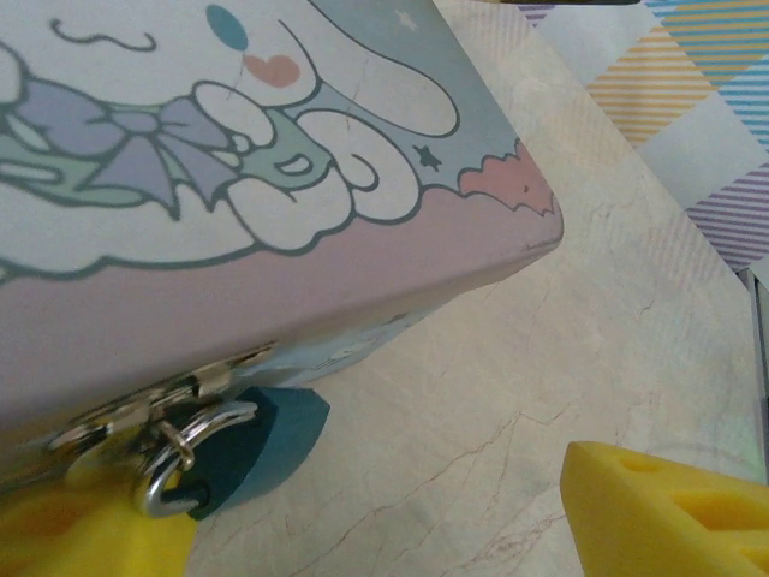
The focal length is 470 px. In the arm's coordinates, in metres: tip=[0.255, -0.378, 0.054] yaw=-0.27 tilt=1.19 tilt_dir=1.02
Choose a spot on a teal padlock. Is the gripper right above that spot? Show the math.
Teal padlock: pixel (260, 438)
Where the gripper would land: (300, 504)
Offset right in the picture ≈ -0.028 m
Offset up in the picture ≈ 0.000 m
Picture right, in the arm's axes = (cos(yaw), sin(yaw)) = (cos(-0.27), sin(-0.27)) = (0.964, -0.267)
Picture up, in the arm's axes = (-sin(yaw), cos(yaw)) = (0.267, 0.964)
Move = offset right · picture right + offset up · picture up = -0.028 · (0.964, -0.267) + 0.000 · (0.267, 0.964) = (-0.027, 0.007) m
Goal = tip + move = (0.255, -0.378) + (-0.027, 0.007) = (0.228, -0.371) m
Length of the move = √((-0.027)² + 0.007²) = 0.028 m
Lined up (within 0.02 m)? 0.028 ≥ 0.02, so no
